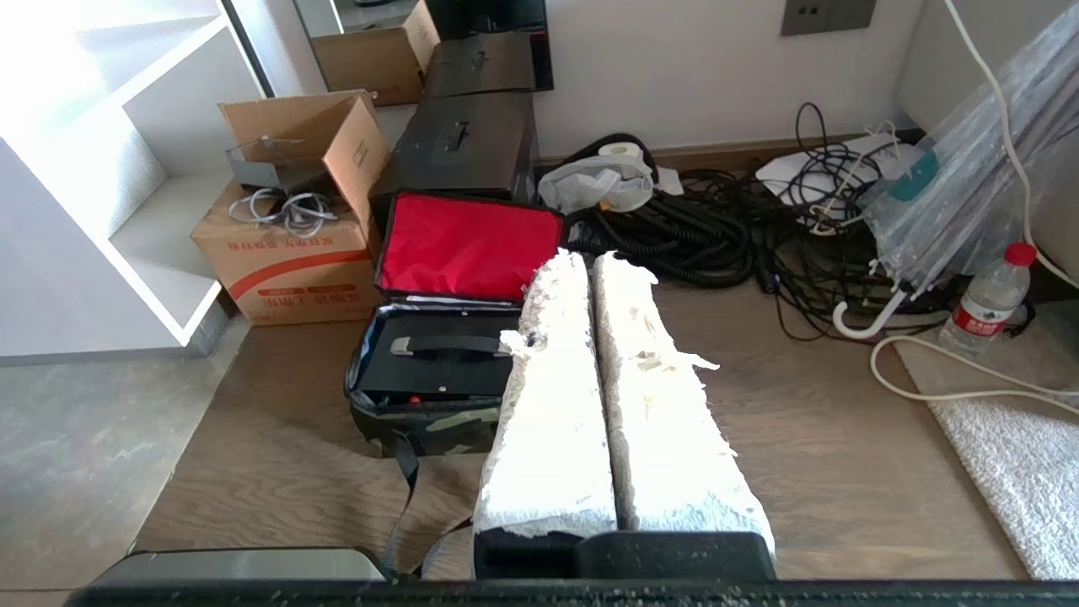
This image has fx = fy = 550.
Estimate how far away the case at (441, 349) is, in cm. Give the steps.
Real size ~ 41.6 cm
Opposite edges: (414, 451), (483, 199)
Size in pixels = sqrt((483 - 414)**2 + (451 - 199)**2) = 261 px
Depth = focal length * real size / size in pixels = 550 * 41.6 / 261 = 87.7 cm
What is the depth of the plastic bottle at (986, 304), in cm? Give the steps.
Real size ~ 20.1 cm
Opposite edges: (953, 353), (1029, 244)
Size in pixels = sqrt((1029 - 953)**2 + (353 - 244)**2) = 133 px
Depth = focal length * real size / size in pixels = 550 * 20.1 / 133 = 83.1 cm
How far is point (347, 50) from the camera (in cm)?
117.0
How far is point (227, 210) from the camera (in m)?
0.975
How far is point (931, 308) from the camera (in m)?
0.934
